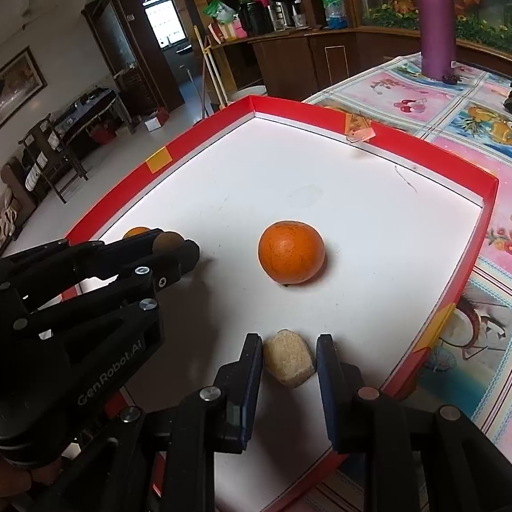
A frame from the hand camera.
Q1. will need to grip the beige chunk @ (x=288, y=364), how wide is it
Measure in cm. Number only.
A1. 2.1

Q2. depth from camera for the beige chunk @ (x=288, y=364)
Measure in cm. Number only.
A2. 11.1

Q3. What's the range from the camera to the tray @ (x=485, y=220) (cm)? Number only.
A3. 12.4

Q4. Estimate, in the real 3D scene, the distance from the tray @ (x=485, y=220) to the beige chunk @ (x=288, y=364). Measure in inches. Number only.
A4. 5.2

